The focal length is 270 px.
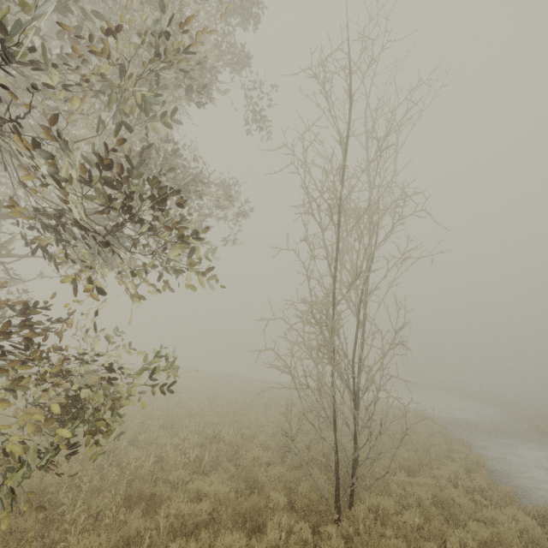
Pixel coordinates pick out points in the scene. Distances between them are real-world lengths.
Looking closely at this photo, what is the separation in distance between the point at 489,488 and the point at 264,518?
765 centimetres

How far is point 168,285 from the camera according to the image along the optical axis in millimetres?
3725

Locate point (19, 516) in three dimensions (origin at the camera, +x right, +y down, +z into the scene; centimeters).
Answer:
(-407, 388, 438)

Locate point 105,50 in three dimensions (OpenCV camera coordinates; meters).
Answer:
(-1.52, -2.02, 2.48)

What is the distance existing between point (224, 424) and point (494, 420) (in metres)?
27.2

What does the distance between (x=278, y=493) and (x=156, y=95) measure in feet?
27.9

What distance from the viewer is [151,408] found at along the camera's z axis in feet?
47.1

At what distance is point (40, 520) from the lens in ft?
15.8

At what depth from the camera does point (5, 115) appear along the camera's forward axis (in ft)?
11.1

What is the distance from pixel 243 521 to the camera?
5.66 m

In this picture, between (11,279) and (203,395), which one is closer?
(11,279)

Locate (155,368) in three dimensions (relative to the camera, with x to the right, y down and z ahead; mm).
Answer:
(-2015, 1608, 4656)

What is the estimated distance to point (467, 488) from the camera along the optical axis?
28.4ft

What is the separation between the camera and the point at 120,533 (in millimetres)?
4426

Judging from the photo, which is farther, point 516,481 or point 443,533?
point 516,481

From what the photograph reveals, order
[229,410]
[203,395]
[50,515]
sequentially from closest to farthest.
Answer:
1. [50,515]
2. [229,410]
3. [203,395]

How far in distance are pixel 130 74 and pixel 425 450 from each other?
639 inches

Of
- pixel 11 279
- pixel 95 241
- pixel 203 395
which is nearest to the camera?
pixel 95 241

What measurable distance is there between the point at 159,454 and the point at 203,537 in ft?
12.7

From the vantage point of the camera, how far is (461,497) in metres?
7.46

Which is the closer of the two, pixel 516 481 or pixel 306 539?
pixel 306 539

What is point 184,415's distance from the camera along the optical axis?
13094 mm

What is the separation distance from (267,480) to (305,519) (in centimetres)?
176
